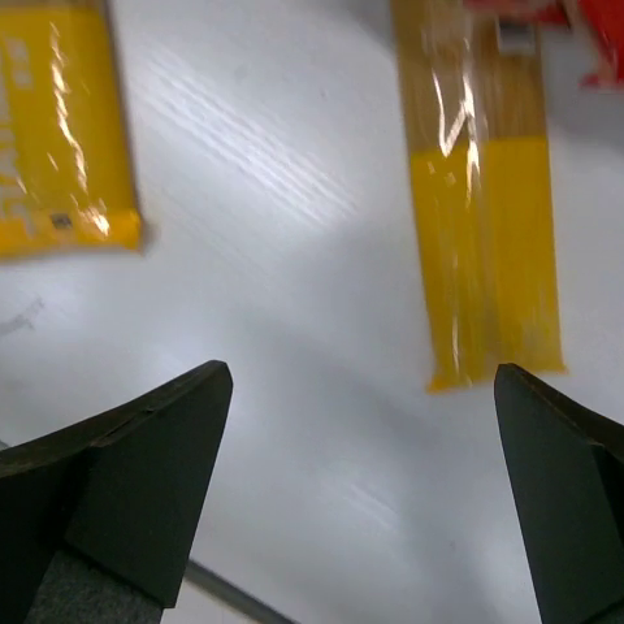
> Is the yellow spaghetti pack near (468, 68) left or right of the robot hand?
Right, as far as I can tell.
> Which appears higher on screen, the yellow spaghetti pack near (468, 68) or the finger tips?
In the image, the yellow spaghetti pack near (468, 68) appears higher than the finger tips.
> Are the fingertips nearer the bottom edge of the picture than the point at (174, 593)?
No.
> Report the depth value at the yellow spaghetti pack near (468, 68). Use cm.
Roughly 28.0 centimetres from the viewpoint.
